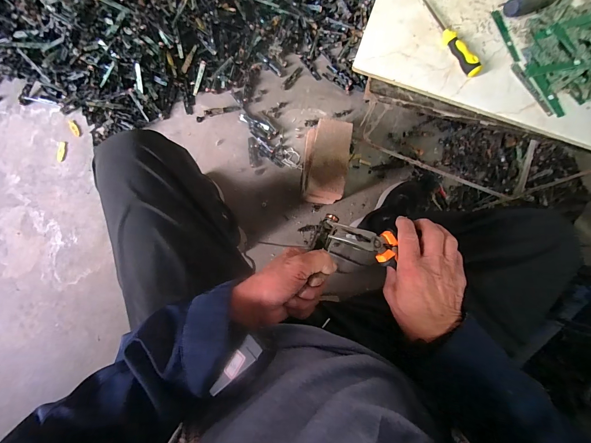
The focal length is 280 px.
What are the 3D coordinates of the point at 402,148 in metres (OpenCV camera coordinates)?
(0.326, -0.225, 0.874)

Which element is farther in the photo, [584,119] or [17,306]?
[17,306]

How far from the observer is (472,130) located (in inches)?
34.53

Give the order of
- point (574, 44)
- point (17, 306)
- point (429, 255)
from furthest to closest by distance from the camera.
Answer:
1. point (17, 306)
2. point (574, 44)
3. point (429, 255)

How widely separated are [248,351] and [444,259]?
232mm

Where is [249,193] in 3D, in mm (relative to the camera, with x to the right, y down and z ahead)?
(-139, -86, 839)

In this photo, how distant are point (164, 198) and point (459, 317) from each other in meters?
0.370

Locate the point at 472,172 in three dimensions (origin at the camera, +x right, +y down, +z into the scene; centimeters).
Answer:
(52.4, -14.5, 85.6)

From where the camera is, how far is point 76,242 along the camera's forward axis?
0.775m

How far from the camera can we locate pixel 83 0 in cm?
72.1

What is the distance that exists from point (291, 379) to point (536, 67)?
56.0 cm

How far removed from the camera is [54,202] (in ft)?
2.590

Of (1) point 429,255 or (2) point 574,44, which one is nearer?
(1) point 429,255

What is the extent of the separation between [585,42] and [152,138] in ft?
2.083

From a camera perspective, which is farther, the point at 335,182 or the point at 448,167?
the point at 448,167

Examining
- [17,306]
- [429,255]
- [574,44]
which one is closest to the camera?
[429,255]

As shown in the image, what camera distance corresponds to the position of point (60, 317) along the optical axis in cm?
73.5

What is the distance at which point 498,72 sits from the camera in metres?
0.443

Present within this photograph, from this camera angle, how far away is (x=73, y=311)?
738 mm

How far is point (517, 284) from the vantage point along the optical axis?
0.376 metres

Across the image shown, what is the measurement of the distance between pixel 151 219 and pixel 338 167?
53.9 cm

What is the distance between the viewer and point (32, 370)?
2.351 feet

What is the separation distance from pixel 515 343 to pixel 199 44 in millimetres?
1001
